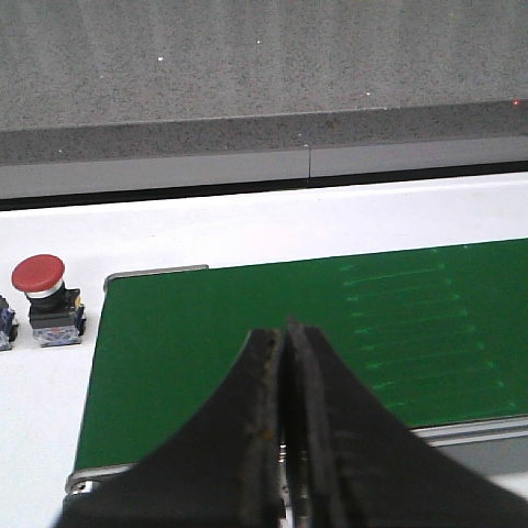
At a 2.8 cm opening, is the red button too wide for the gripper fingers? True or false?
true
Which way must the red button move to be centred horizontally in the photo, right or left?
right
